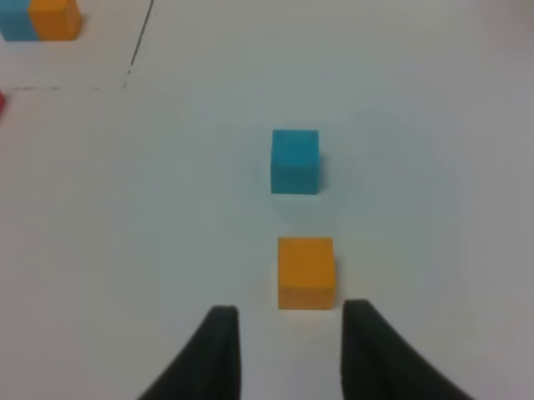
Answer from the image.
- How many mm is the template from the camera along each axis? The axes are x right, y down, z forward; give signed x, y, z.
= [-242, -194, 547]
